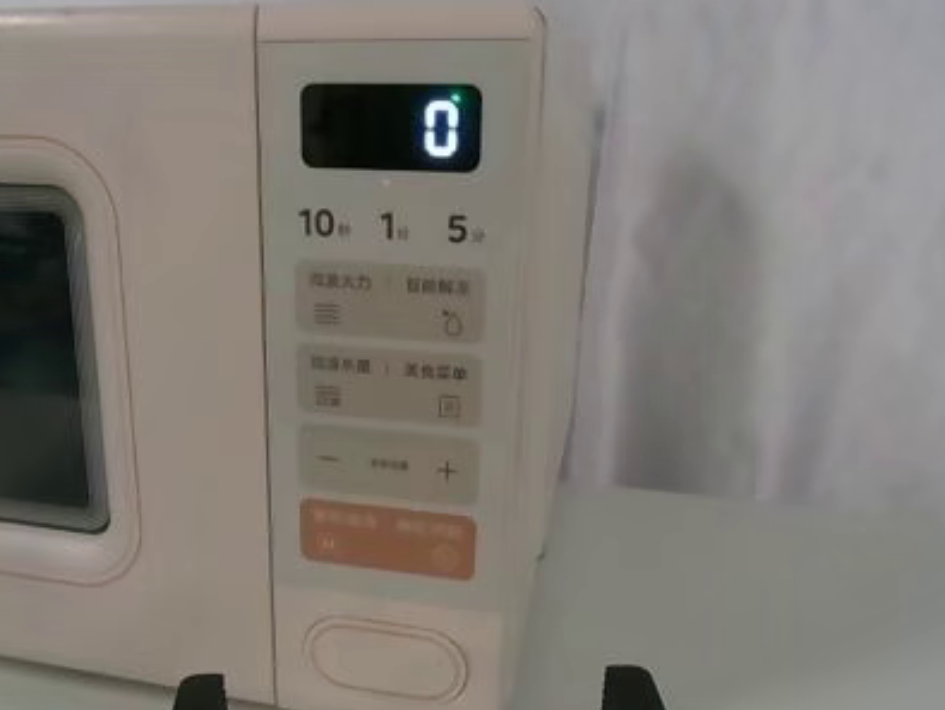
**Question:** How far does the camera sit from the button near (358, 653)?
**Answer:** 33.2 cm

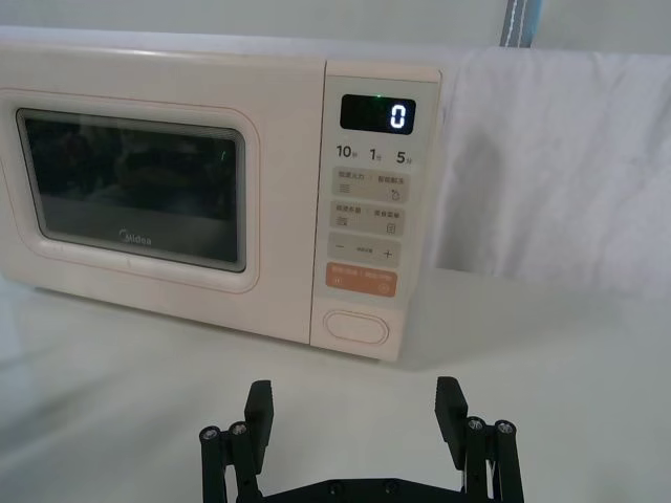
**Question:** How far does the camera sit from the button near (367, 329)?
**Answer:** 36.3 cm

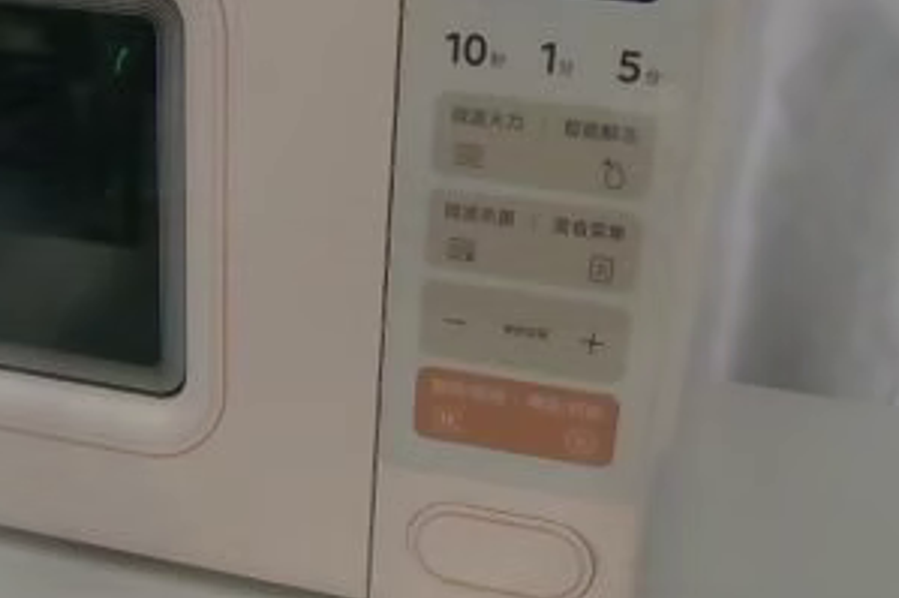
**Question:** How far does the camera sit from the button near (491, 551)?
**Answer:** 36.6 cm

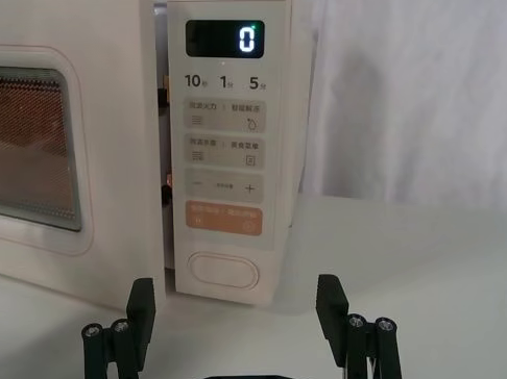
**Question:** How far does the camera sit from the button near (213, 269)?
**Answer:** 33.1 cm

